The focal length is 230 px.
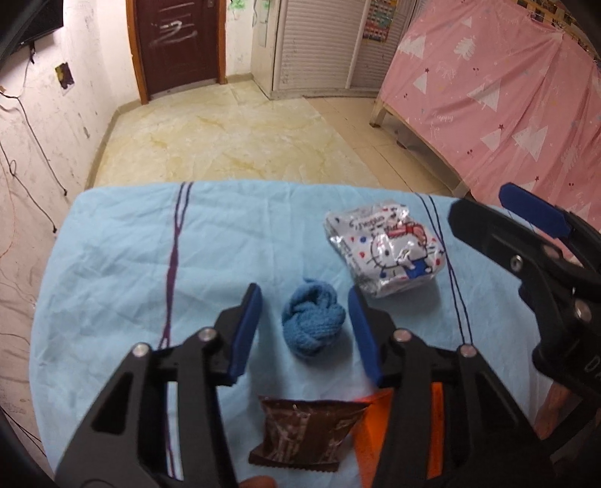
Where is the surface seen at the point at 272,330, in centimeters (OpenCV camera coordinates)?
(-1.8, 5.2, 12.1)

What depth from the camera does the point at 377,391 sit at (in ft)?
0.35

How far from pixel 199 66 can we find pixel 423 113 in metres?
2.04

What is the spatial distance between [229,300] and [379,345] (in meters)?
0.09

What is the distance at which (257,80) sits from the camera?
6.055 feet

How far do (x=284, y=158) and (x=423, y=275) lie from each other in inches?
51.62

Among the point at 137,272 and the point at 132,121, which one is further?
the point at 132,121

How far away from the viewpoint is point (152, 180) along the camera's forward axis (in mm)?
1114

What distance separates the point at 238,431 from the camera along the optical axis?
0.09m

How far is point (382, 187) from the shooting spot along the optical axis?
131.2 centimetres

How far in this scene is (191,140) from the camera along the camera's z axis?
1332 mm

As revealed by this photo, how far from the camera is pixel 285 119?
61.80 inches

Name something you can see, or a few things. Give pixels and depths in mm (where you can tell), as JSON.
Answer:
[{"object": "orange box", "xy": [436, 424]}, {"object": "balled-up blue knitted cloth", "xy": [314, 325], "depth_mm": 101}, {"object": "light blue tablecloth", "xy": [113, 263], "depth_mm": 119}, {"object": "crinkled cartoon-print packet", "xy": [387, 252], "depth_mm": 126}, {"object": "brown snack wrapper", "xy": [304, 436], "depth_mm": 71}]

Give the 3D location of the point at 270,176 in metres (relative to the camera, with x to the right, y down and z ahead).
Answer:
(-0.184, -0.327, 1.225)

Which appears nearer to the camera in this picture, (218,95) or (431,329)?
(431,329)

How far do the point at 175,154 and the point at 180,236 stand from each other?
143.0cm

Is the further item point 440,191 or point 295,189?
point 440,191

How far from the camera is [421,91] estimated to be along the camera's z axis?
115.4cm
